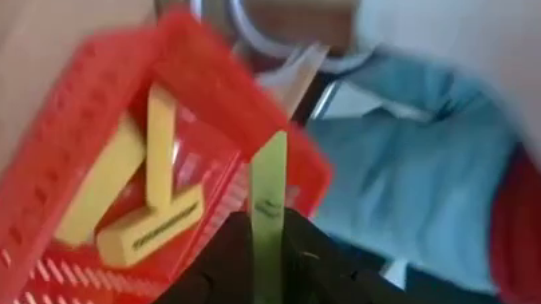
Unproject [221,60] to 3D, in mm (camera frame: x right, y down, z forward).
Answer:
(-17, -32, 150)

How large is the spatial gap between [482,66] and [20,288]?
15.8 centimetres

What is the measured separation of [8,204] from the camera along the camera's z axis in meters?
0.145

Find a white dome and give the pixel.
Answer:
(517, 55)

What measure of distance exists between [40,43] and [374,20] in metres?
0.124

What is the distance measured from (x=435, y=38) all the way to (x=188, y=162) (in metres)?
0.133

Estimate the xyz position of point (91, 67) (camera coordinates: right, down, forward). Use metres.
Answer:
(-0.064, -0.030, 0.150)

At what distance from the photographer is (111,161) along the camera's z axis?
18.0cm

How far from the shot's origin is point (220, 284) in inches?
2.60

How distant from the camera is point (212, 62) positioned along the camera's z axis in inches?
5.97

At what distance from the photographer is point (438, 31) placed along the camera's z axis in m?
0.150

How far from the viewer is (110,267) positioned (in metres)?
0.202

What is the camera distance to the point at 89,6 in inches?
6.52

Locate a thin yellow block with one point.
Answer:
[269,180]

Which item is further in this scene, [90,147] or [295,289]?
[90,147]

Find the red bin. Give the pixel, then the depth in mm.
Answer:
(50, 180), 134 mm

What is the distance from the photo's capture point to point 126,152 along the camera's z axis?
0.185 meters

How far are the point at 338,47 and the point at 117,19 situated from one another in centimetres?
9.3

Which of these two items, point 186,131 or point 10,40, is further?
point 186,131
